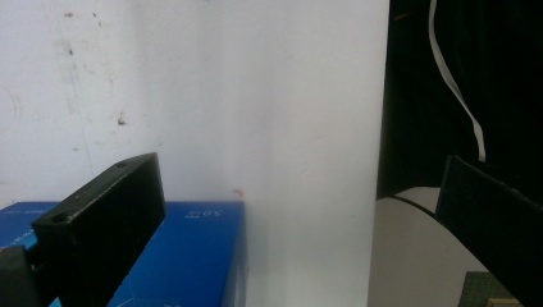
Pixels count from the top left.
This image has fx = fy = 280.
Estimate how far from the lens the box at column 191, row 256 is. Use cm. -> 20.7
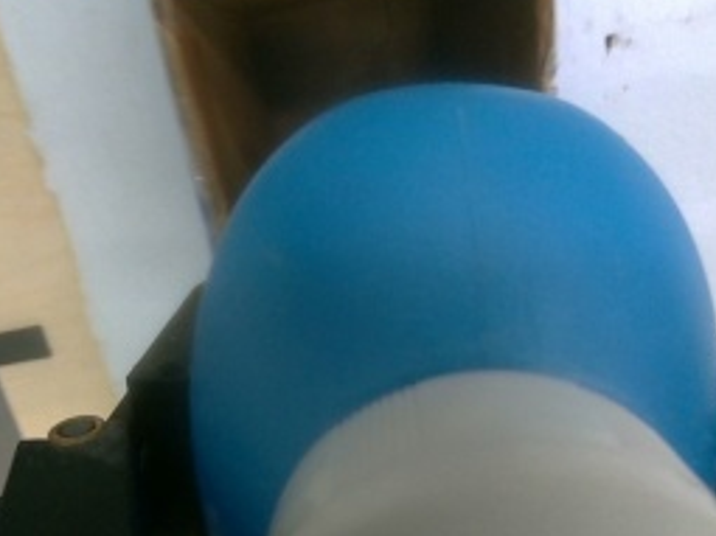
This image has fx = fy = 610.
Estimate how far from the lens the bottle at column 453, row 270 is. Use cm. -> 7.7
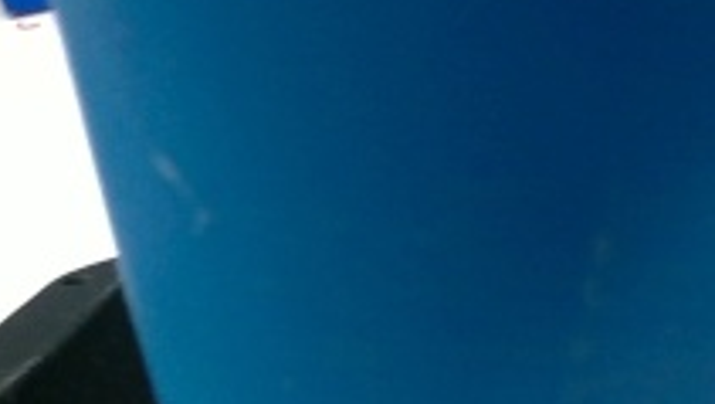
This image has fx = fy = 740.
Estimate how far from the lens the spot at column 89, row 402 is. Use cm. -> 7.6
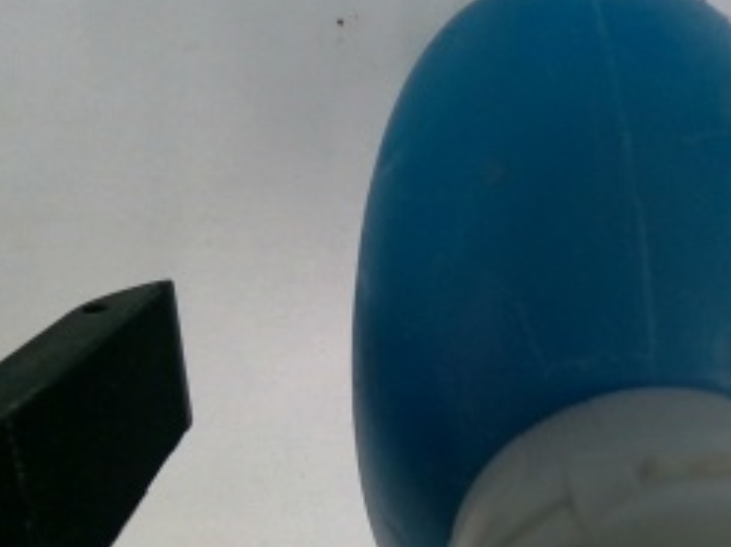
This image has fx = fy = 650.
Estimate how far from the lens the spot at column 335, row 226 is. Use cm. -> 22.8
